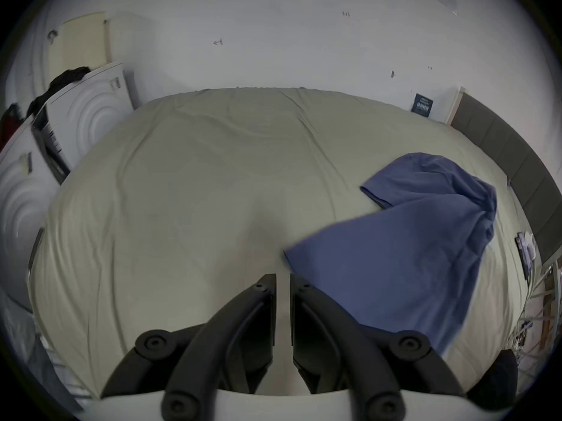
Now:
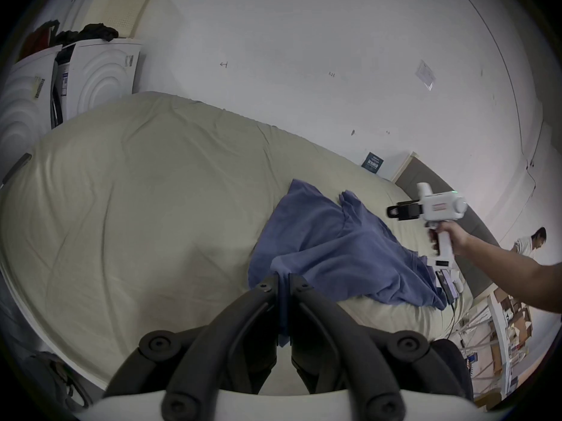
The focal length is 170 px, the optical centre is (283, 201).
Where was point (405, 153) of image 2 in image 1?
[453, 90]
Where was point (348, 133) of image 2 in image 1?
[387, 77]
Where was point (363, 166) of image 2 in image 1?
[413, 110]
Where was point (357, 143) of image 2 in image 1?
[401, 86]
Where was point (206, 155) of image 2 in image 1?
[224, 154]
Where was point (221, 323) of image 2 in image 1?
on the gripper
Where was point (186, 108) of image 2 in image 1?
[190, 102]
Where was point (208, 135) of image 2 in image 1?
[221, 124]
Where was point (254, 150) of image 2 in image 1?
[289, 124]
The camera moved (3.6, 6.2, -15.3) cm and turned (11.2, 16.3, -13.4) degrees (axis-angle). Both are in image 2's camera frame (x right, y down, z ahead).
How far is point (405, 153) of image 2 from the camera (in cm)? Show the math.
In image 1: (453, 90)
Lens distortion: too large to triangulate
Estimated depth ≈ 119.7 cm
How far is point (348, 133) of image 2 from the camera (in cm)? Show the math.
In image 1: (387, 77)
Lens distortion: too large to triangulate
Estimated depth ≈ 110.3 cm
